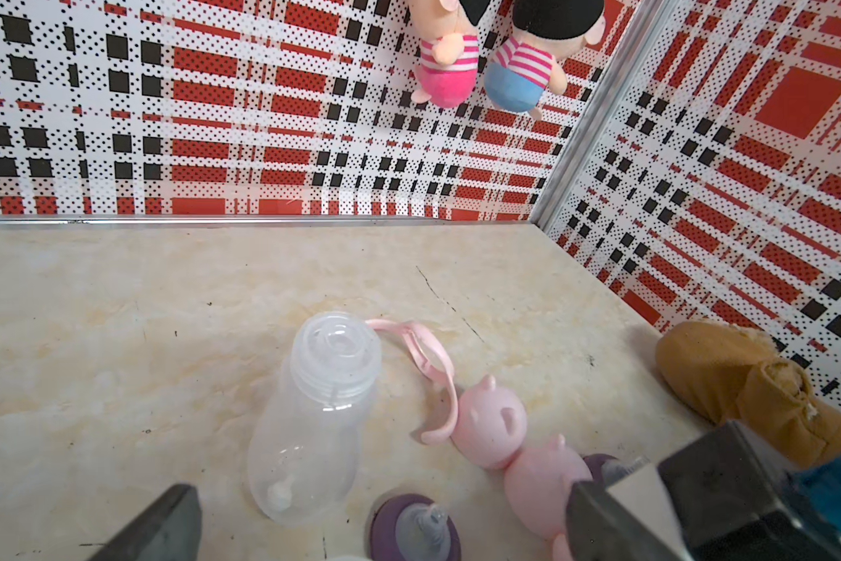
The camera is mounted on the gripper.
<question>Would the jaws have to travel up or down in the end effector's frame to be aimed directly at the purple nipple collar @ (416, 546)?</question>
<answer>Down.</answer>
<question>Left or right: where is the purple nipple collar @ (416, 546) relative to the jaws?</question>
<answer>Right.</answer>
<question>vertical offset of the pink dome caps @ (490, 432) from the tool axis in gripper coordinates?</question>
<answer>Down by 7.6 inches.</answer>
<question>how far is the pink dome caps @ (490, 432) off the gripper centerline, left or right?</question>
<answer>Right by 3.8 inches.</answer>
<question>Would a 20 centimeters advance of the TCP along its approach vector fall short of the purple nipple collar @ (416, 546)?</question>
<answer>No.</answer>
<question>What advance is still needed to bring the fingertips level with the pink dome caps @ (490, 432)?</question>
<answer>7.8 inches.</answer>
